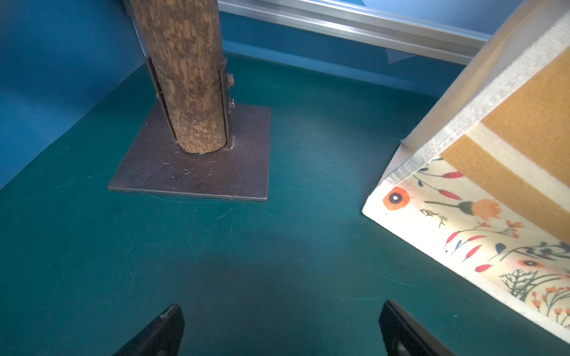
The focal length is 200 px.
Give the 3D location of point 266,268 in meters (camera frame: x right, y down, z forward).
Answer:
(-0.014, 0.069, 0.175)

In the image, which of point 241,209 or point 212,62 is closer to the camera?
point 212,62

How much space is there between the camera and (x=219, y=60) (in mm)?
172

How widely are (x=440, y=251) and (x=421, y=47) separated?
283 mm

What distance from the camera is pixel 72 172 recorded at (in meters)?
0.203

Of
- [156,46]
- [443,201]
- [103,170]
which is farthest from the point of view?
[103,170]

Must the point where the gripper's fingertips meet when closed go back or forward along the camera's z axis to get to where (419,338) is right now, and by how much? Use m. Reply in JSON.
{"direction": "back", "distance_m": 0.027}

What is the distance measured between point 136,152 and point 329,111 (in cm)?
26.3

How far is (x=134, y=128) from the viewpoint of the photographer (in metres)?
0.243

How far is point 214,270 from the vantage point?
0.556 ft

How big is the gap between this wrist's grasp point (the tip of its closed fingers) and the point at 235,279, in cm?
8.6

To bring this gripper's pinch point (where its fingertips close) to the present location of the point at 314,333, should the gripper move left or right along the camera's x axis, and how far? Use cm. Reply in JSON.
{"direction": "right", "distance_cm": 2.4}

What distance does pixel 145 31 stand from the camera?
0.143 m

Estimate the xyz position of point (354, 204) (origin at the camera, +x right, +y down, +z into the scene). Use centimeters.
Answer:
(8.0, 2.0, 22.2)

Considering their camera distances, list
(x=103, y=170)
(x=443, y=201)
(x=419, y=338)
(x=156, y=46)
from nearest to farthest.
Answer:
(x=419, y=338)
(x=156, y=46)
(x=443, y=201)
(x=103, y=170)

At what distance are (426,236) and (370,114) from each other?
19.9 centimetres

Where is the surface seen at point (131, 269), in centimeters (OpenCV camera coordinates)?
(-12.4, 6.5, 16.3)

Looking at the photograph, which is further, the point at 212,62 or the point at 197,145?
the point at 197,145

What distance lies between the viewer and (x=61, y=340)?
135mm

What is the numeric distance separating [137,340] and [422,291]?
0.213 metres

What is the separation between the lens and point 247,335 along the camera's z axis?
0.147 metres

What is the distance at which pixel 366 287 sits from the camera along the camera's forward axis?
0.577 ft

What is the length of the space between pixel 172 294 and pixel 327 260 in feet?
0.435

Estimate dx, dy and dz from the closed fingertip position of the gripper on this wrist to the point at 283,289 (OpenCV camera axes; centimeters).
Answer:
(0.0, 3.1, 7.2)

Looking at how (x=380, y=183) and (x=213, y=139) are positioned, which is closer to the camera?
(x=380, y=183)

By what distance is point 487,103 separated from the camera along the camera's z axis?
4.64 inches

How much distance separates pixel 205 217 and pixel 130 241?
0.207 ft
